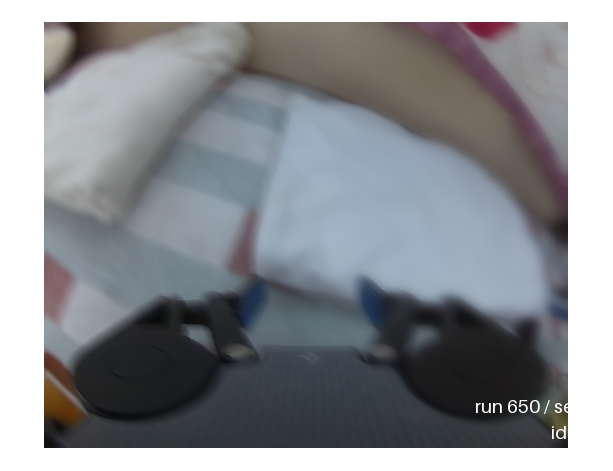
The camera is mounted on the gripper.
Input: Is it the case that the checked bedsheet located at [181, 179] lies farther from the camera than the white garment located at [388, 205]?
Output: No
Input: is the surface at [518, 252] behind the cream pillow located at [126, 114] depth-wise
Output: Yes
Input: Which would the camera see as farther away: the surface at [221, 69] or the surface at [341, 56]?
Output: The surface at [341, 56]
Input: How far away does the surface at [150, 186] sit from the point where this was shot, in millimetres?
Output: 213 mm
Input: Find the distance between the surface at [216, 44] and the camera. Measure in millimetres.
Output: 275 mm
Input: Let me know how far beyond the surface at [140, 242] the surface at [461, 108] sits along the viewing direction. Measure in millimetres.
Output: 179 mm
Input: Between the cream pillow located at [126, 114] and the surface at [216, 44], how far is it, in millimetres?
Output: 214 mm
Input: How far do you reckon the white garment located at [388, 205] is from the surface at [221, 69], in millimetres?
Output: 303 mm
